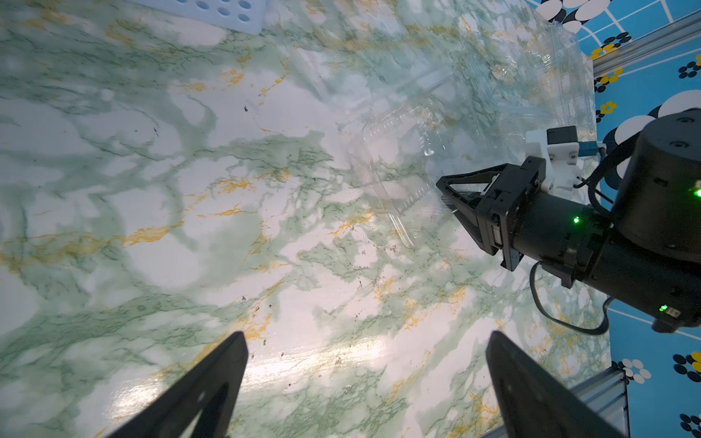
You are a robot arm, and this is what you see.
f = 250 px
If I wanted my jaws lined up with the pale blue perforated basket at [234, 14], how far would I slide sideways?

118mm left

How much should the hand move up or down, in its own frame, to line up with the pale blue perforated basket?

134mm up

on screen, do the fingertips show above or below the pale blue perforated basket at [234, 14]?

below

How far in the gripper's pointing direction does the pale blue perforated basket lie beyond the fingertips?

~215mm

